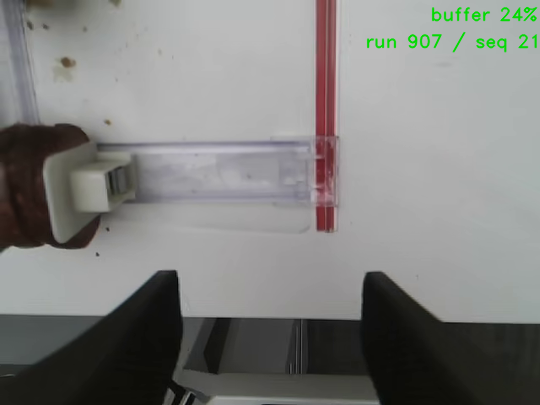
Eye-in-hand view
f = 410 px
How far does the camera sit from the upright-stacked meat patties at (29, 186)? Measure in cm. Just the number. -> 18.3
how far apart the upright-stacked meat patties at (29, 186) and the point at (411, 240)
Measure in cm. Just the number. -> 19.6
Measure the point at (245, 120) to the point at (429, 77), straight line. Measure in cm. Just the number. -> 9.7
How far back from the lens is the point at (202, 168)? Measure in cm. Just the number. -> 23.2
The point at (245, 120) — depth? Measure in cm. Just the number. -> 22.4
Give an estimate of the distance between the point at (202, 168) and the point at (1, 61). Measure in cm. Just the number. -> 12.1
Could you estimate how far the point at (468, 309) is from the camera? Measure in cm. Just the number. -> 24.5
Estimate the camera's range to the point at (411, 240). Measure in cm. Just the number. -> 23.6
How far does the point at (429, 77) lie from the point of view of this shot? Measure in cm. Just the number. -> 21.3
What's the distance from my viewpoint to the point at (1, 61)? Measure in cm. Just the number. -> 22.3
